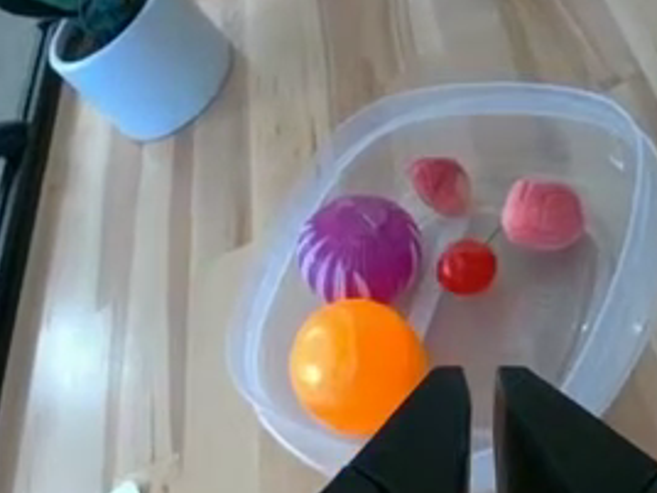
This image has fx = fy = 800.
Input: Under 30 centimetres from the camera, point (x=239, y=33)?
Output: No.
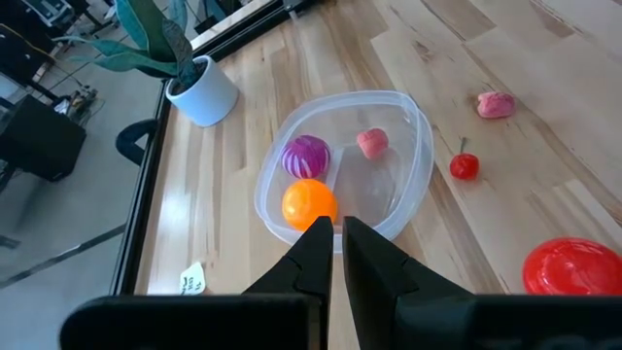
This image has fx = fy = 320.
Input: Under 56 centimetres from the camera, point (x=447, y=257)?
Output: Yes.
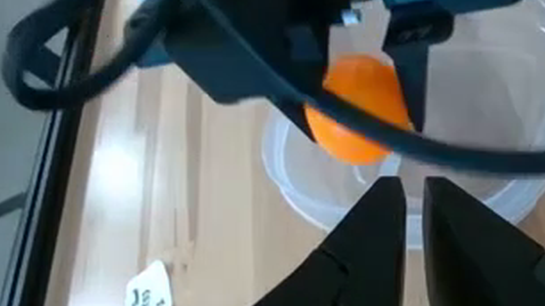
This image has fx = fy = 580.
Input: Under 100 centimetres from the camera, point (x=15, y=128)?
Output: No.
